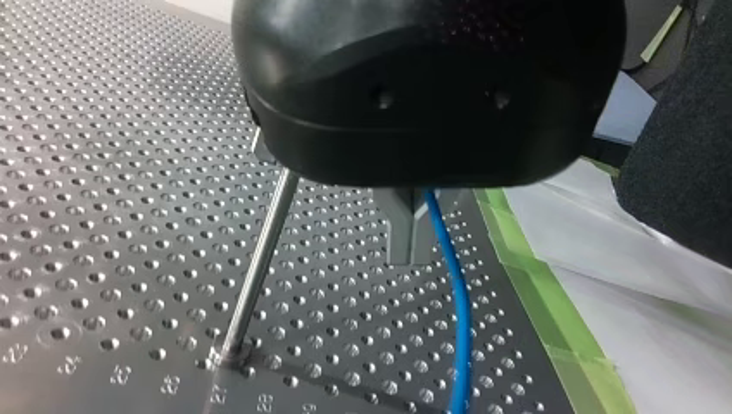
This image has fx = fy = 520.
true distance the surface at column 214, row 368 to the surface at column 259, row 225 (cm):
13.2
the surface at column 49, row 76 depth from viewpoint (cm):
42.0
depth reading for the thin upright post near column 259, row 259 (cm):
21.6
